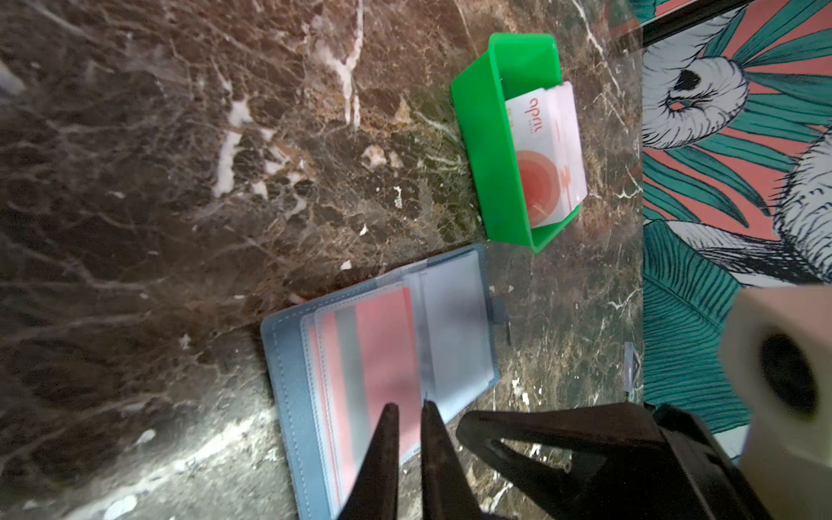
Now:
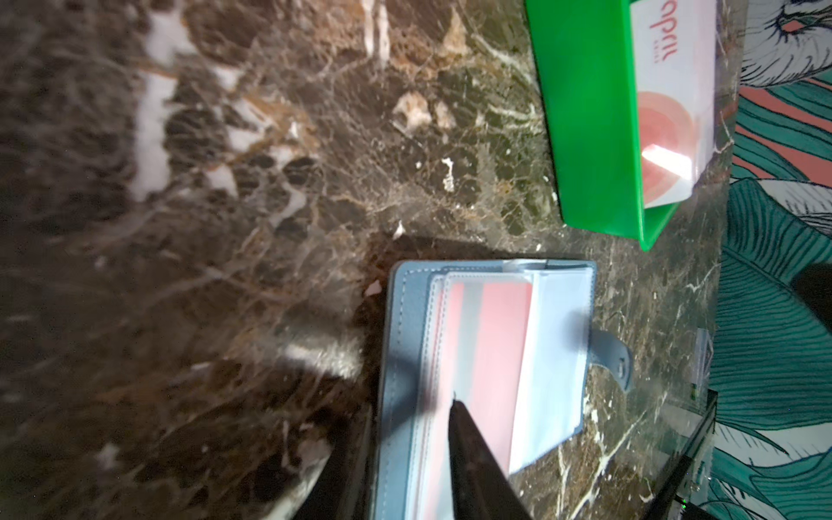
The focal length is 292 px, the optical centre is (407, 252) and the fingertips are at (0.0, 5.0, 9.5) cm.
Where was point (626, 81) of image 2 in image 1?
[508, 143]
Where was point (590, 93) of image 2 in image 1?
[491, 149]
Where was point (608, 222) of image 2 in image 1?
[513, 237]
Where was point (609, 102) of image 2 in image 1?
[502, 156]
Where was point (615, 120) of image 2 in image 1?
[506, 167]
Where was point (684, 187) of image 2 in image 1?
[559, 214]
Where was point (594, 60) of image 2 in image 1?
[491, 130]
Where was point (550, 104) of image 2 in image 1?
[471, 155]
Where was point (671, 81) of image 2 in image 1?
[541, 144]
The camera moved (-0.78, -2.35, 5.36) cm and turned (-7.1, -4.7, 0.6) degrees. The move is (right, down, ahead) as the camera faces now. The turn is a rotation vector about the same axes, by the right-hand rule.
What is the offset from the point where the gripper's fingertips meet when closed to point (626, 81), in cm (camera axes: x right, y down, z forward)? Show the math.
In image 1: (508, 143)
Lens distortion: small
With the camera's turn undone = (508, 143) rotated by (7.1, 4.7, -0.6) degrees = (541, 94)
Parallax in x = 541 - 626 = -85 px
Pixels from centre = 541 - 407 = 134 px
Depth = (focal length * move right - pixels from centre * move ahead) / parallax = (292 * (-0.78) - 134 * 5.36) / (-85) = (-227.76 - 718.24) / (-85) = -946 / (-85) = 11.1 cm
Right of the camera ≈ 8.4 cm
Down from the camera ≈ -6.1 cm
From the fingertips = (right, down, depth) - fingertips = (8.4, -6.1, 11.1) - (0.0, 5.0, 9.5) = (8.4, -11.1, 1.6) cm
Between the fingers? no
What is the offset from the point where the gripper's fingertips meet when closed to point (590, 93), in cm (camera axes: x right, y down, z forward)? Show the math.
In image 1: (491, 149)
Lens distortion: small
With the camera's turn undone = (491, 149) rotated by (7.1, 4.7, -0.6) degrees = (522, 101)
Parallax in x = 522 - 590 = -68 px
Pixels from centre = 522 - 407 = 115 px
Depth = (focal length * move right - pixels from centre * move ahead) / parallax = (292 * (-0.78) - 115 * 5.36) / (-68) = (-227.76 - 616.4) / (-68) = -844.16 / (-68) = 12.4 cm
Right of the camera ≈ 7.8 cm
Down from the camera ≈ -6.4 cm
From the fingertips = (right, down, depth) - fingertips = (7.8, -6.4, 12.4) - (0.0, 5.0, 9.5) = (7.8, -11.4, 2.9) cm
Between the fingers? no
